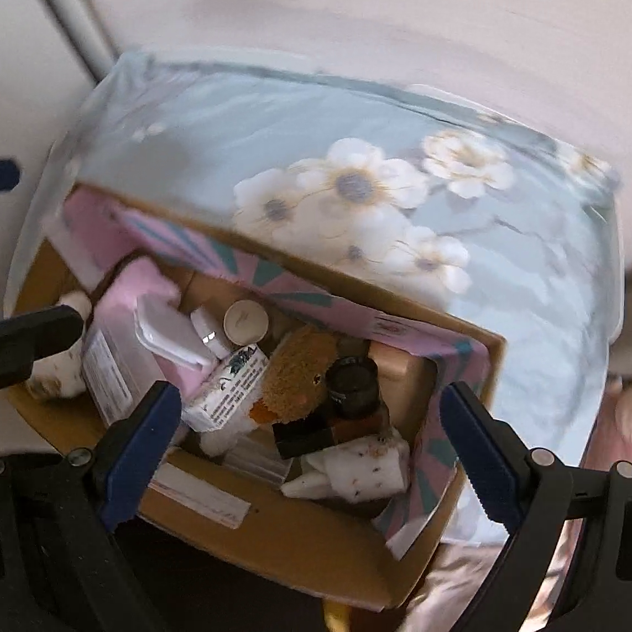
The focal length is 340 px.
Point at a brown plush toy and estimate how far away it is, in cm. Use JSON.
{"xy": [301, 378], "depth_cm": 18.8}
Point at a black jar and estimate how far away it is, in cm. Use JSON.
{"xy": [353, 384], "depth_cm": 18.9}
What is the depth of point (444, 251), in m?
0.258
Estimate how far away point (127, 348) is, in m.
0.179
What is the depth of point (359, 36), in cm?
25.8
